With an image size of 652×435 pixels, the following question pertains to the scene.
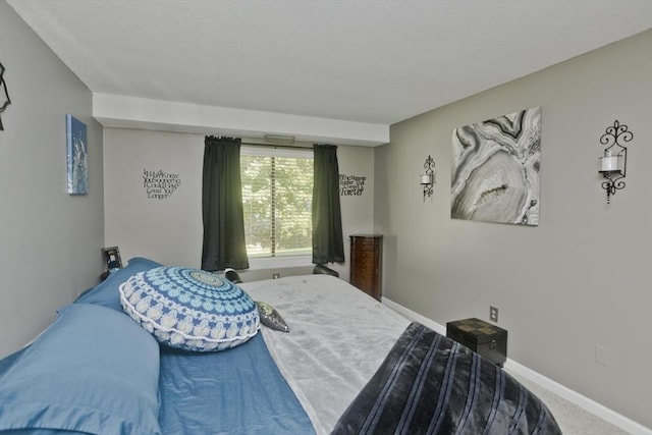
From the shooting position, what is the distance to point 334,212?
462 centimetres

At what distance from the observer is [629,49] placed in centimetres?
212

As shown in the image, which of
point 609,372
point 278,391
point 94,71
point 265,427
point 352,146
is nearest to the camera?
point 265,427

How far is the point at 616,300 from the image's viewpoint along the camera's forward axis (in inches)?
86.6

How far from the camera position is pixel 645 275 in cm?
206

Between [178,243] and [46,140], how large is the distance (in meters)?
2.04

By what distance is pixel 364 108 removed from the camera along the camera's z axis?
3.68m

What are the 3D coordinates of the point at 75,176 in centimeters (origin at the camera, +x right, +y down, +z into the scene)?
(-188, -31, 255)

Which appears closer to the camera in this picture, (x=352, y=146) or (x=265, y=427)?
(x=265, y=427)

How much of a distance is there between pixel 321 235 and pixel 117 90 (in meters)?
2.74

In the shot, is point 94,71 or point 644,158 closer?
point 644,158

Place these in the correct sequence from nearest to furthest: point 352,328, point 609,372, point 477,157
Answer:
1. point 352,328
2. point 609,372
3. point 477,157

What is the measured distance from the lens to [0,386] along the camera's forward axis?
2.80 ft

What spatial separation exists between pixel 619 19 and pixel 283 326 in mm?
2543

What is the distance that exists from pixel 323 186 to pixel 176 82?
2201mm

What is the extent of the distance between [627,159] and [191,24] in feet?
9.15

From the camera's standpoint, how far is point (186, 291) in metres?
1.51

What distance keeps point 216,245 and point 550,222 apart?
3339 mm

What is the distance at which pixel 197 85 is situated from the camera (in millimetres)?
2947

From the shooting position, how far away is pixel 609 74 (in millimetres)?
2227

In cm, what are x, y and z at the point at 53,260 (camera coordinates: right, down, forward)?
(-174, 27, 217)

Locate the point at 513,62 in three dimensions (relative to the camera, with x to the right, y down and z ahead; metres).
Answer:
(1.38, -1.13, 2.48)

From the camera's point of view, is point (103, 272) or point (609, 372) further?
point (103, 272)
